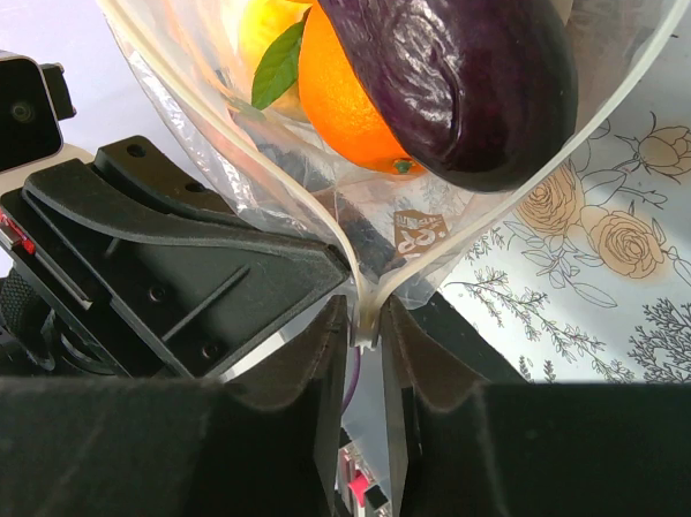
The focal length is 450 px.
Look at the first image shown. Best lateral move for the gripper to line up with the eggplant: right.
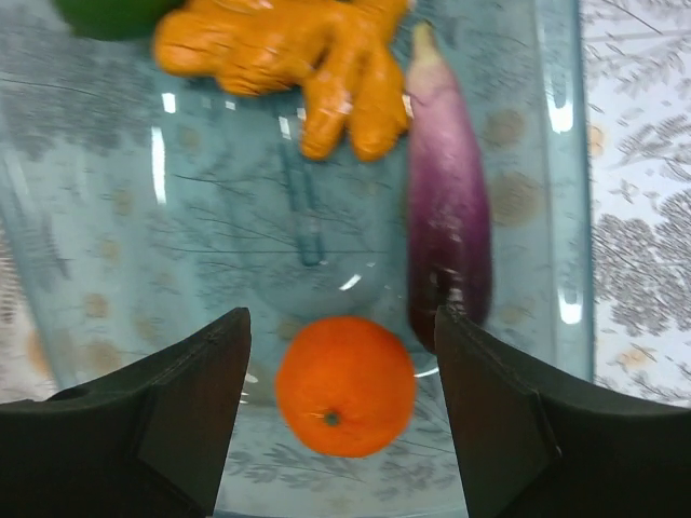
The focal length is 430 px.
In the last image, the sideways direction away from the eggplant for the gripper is left.
